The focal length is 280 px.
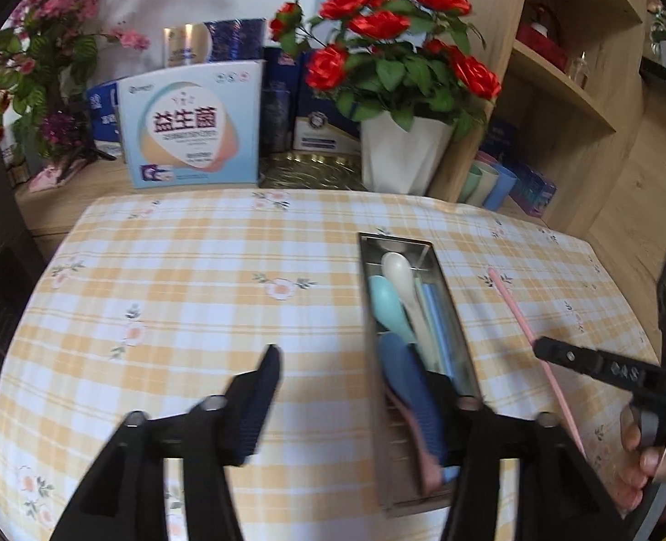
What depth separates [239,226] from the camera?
36.7 centimetres

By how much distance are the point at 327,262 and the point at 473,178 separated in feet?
1.149

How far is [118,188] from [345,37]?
0.527 meters

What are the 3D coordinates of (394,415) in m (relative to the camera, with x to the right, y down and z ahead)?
(0.053, 0.125, 0.216)

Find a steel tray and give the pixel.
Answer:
(396, 241)

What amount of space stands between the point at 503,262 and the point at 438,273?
0.199 meters

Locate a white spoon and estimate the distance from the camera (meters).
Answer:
[397,270], 0.322 meters

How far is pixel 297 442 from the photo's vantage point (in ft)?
0.625

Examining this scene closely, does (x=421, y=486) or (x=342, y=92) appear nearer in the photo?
(x=421, y=486)

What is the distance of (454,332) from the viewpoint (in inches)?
9.77

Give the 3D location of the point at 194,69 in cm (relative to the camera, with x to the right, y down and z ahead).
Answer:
(-22.9, -33.1, 33.2)

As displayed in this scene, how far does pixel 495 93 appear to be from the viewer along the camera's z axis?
27.5 cm

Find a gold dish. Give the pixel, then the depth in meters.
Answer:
(315, 170), 0.583 meters

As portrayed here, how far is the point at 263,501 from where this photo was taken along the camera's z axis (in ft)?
0.494

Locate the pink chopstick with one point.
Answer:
(518,318)

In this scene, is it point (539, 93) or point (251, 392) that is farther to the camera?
point (539, 93)

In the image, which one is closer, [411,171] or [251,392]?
[251,392]

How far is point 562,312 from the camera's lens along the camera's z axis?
0.344m

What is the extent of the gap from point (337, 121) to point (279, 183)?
0.243 metres

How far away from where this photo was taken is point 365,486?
0.169 m

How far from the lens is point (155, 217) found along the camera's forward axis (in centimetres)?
35.8

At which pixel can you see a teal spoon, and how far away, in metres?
[384,302], 0.287 metres

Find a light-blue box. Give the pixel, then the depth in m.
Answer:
(191, 126), 0.403 m
